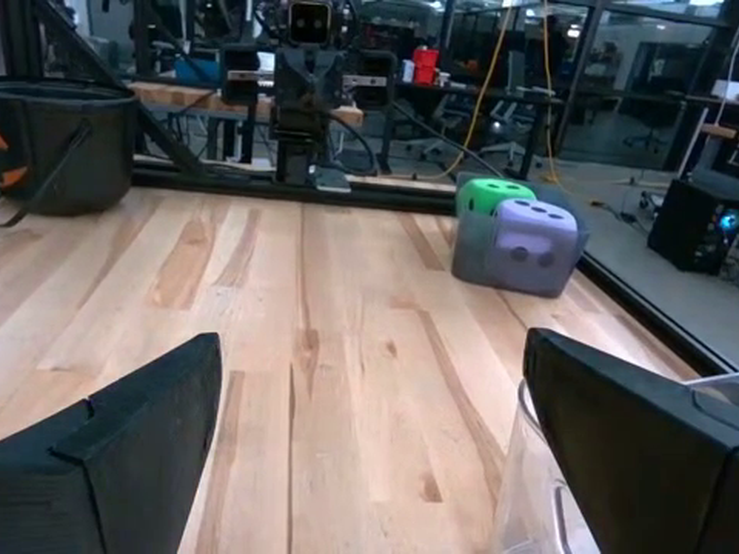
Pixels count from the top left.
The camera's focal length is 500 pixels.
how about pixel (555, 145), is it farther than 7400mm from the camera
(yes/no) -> No.
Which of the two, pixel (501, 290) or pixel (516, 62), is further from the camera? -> pixel (516, 62)
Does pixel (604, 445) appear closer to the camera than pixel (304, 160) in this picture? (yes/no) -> Yes.
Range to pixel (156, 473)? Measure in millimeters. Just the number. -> 74
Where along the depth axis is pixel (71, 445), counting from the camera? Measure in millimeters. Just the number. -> 59
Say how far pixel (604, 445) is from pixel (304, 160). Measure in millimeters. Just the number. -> 674
